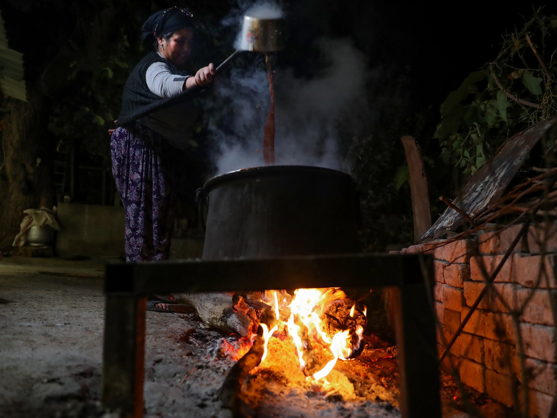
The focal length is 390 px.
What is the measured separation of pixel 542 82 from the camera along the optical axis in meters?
3.46

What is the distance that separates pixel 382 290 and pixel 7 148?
848cm

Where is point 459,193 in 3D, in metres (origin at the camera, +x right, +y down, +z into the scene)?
(0.63, -0.06, 1.38)

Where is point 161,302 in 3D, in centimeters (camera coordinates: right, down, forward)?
(-98, 78, 326)

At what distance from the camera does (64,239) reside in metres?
8.34

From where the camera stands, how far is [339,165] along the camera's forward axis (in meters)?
5.93

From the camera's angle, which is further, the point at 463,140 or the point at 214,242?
the point at 463,140

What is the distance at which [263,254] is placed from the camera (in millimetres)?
2310

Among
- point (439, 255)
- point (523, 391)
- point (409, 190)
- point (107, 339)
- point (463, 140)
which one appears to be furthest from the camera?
point (409, 190)

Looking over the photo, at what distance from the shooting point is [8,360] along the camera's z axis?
1801 millimetres

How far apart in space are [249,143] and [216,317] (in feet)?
11.4

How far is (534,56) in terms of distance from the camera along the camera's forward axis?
5.14 metres

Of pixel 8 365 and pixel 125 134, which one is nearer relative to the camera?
pixel 8 365

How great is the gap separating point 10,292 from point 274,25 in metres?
3.33

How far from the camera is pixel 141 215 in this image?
10.7ft

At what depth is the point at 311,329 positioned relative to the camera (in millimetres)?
2517

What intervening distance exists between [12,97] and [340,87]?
7.06m

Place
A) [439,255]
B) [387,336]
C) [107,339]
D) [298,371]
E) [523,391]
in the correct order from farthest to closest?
[387,336]
[439,255]
[298,371]
[523,391]
[107,339]

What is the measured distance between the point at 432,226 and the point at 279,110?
3451 millimetres

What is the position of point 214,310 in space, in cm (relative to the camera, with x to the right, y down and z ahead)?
(-44, 71, 272)

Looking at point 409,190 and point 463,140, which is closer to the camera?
point 463,140

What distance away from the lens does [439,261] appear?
2631 millimetres

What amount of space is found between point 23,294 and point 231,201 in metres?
2.43
